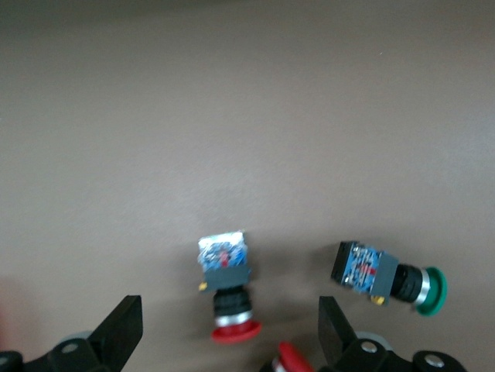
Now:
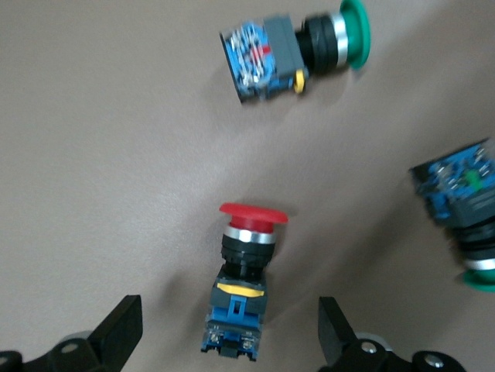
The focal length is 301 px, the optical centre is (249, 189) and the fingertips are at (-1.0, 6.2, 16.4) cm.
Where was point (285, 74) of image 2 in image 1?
[374, 293]
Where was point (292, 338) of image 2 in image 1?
out of view
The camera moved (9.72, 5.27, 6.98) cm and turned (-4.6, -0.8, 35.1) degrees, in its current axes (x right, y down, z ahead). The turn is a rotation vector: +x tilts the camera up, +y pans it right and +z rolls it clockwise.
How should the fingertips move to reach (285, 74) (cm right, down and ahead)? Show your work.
Same point in image 1: (374, 293)
Lens distortion: small
Without the rotation = (374, 293) rotated by (4.6, 0.8, -35.1) degrees = (407, 178)
Parallax in x = 407 - 285 = 122 px
Pixels from centre = 407 - 249 = 158 px
Depth = (focal length * move right - pixels from centre * move ahead) / parallax = (301 * 9.72 - 158 * 6.98) / 122 = (2925.72 - 1102.84) / 122 = 1822.88 / 122 = 14.9 cm
Right of the camera = (x - centre x) * depth / focal length = (285 - 249) * 14.9 / 301 = 1.8 cm
Down from the camera = (y - centre y) * depth / focal length = (74 - 189) * 14.9 / 301 = -5.7 cm
From the fingertips = (right, down, depth) - fingertips = (1.8, -5.7, 14.9) - (-1.0, 6.2, 16.4) = (2.8, -11.9, -1.5) cm
Would the fingertips close on that exact spot? no
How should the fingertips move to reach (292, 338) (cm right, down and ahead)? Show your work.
Same point in image 1: out of view, so can't triangulate
Estimated depth ≈ 18.0 cm
Right of the camera = (x - centre x) * depth / focal length = (292 - 249) * 18.0 / 301 = 2.6 cm
Down from the camera = (y - centre y) * depth / focal length = (338 - 189) * 18.0 / 301 = 8.9 cm
From the fingertips = (right, down, depth) - fingertips = (2.6, 8.9, 18.0) - (-1.0, 6.2, 16.4) = (3.6, 2.7, 1.6) cm
Would the fingertips close on that exact spot? no
